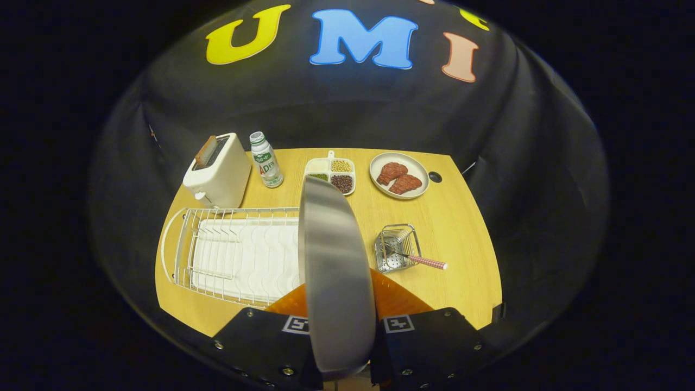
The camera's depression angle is 54°.
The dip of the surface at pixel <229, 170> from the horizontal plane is 87°.
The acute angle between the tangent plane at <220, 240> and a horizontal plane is 4°.
